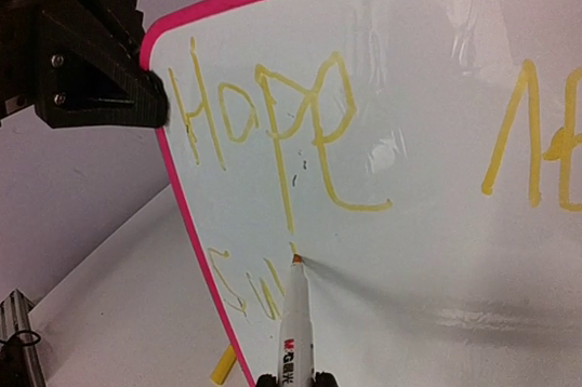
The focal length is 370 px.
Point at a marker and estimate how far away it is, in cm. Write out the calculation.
Pixel: (293, 318)
Opposite edges: (278, 356), (313, 356)
Apparent size = 313 − 278 = 35 px
Real size ≈ 1.0 cm
Distance from the camera = focal length × real size / apparent size = 370 × 1.0 / 35 = 10.6 cm
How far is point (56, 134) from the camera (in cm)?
48.7
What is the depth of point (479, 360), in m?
0.12
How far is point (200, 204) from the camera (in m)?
0.17
